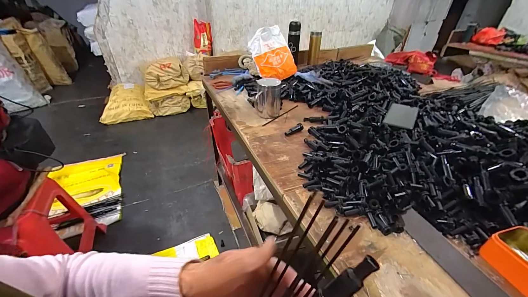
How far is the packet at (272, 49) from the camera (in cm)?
103.9
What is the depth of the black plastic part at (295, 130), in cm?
70.5
